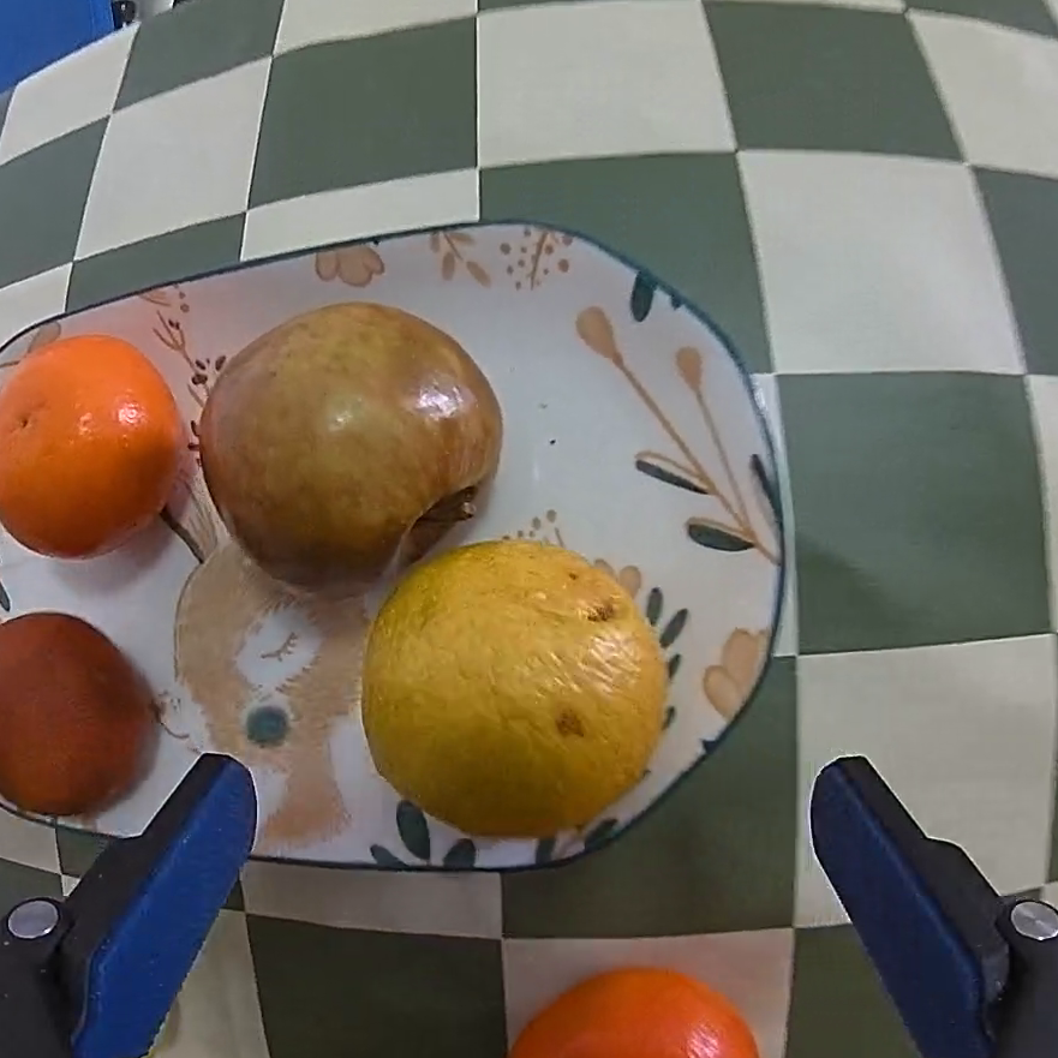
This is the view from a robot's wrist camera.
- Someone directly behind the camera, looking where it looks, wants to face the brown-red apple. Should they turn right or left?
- Left.
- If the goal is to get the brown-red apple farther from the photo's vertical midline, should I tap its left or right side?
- Right.
